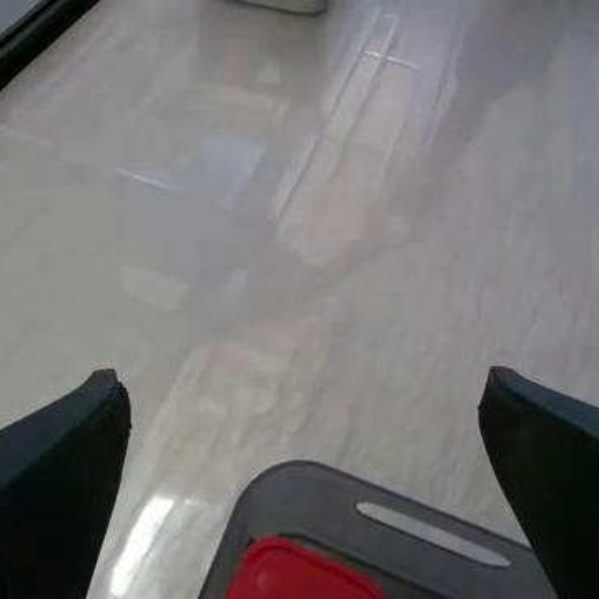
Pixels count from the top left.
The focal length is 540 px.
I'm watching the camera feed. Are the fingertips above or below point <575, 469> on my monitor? above
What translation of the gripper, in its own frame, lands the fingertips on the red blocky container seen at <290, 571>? right: 0.1 inches; down: 3.6 inches; forward: 1.7 inches
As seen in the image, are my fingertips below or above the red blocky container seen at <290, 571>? above
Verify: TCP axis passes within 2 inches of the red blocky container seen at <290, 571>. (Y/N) N
